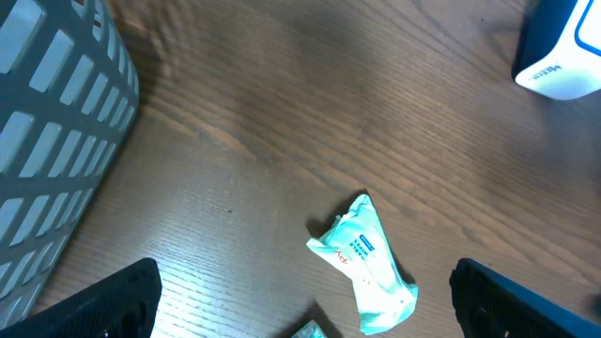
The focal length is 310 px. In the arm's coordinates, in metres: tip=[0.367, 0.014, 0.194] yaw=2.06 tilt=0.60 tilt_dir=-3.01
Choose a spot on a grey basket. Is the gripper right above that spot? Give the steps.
Grey basket: pixel (69, 92)
Spot straight below the gripper: (250, 223)
Error right in the image ≈ -0.094 m
Error up in the image ≈ 0.070 m
Image right, in the arm's axes = (cos(yaw), sin(yaw)) = (cos(2.06), sin(2.06)) = (-0.470, 0.883)
Image up, in the arm's axes = (-sin(yaw), cos(yaw)) = (-0.883, -0.470)
Move = error right × image right + error up × image up = -0.094 × (-0.470, 0.883) + 0.070 × (-0.883, -0.470) = (-0.018, -0.116) m
New position = tip + move = (0.367, 0.014) + (-0.018, -0.116) = (0.349, -0.102) m
Length of the move = √((-0.018)² + (-0.116)²) = 0.117 m
Lined up (within 0.02 m)? 0.117 ≥ 0.02, so no
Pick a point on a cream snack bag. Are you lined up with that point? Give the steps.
Cream snack bag: pixel (353, 248)
Spot straight below the gripper: (250, 223)
Error right in the image ≈ 0.089 m
Error up in the image ≈ -0.020 m
Image right, in the arm's axes = (cos(yaw), sin(yaw)) = (cos(2.06), sin(2.06)) = (-0.470, 0.883)
Image up, in the arm's axes = (-sin(yaw), cos(yaw)) = (-0.883, -0.470)
Move = error right × image right + error up × image up = 0.089 × (-0.470, 0.883) + (-0.020) × (-0.883, -0.470) = (-0.024, 0.088) m
New position = tip + move = (0.367, 0.014) + (-0.024, 0.088) = (0.343, 0.102) m
Length of the move = √((-0.024)² + 0.088²) = 0.091 m
Lined up (within 0.02 m)? 0.091 ≥ 0.02, so no
